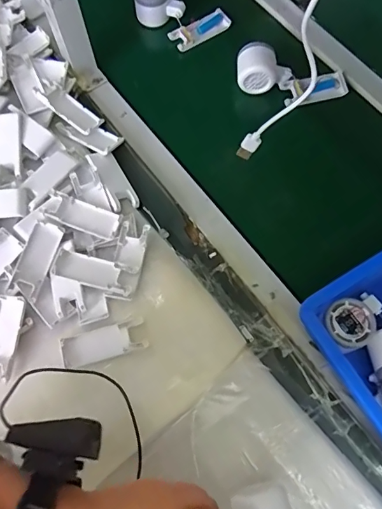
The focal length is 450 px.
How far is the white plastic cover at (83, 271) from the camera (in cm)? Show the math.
Edges: (50, 271), (124, 291)
Physical size ≈ 9.7 cm
Size in pixels = √((124 − 50)² + (291 − 271)²) = 77 px
Distance = focal length × physical size / size in pixels = 450 × 9.7 / 77 = 56.7 cm
